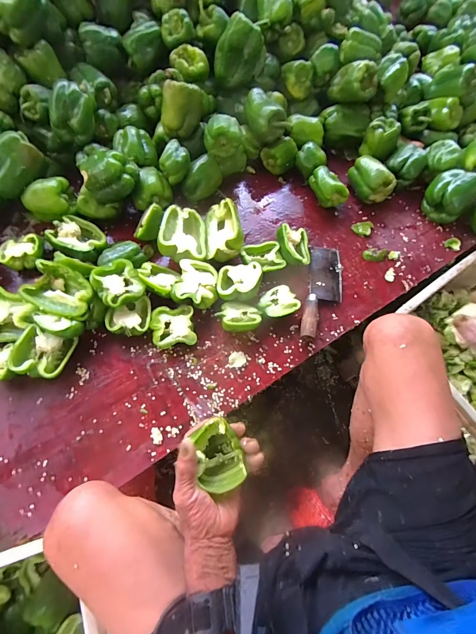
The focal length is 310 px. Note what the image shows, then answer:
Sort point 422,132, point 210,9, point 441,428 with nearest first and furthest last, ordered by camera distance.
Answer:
point 441,428 < point 210,9 < point 422,132

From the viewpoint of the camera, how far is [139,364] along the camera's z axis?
0.544m

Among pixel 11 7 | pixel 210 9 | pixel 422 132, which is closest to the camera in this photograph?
pixel 11 7

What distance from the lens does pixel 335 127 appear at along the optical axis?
2.476ft

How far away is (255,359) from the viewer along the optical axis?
57.0 centimetres

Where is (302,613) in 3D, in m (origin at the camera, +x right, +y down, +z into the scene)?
(0.075, 0.344, 0.364)

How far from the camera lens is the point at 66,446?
1.593 ft

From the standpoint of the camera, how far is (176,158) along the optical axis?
621mm

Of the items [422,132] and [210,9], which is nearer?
[210,9]

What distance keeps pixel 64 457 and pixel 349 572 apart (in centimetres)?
42.5

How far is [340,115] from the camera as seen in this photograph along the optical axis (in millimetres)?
744

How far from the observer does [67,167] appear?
0.696 metres

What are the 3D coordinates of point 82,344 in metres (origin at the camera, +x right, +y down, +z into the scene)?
(-0.270, 0.049, 0.547)

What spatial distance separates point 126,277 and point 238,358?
0.241m

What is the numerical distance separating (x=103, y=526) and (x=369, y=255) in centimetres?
66.5

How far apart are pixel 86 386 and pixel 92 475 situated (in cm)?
13.7

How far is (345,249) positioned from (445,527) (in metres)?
0.511

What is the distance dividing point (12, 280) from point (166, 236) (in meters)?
0.321

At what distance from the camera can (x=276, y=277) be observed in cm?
64.9

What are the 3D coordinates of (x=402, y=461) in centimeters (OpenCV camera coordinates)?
(22.4, 19.7, 42.8)

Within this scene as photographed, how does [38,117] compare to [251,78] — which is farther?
[251,78]

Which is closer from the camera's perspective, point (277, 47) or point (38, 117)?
point (38, 117)

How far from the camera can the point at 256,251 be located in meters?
0.649
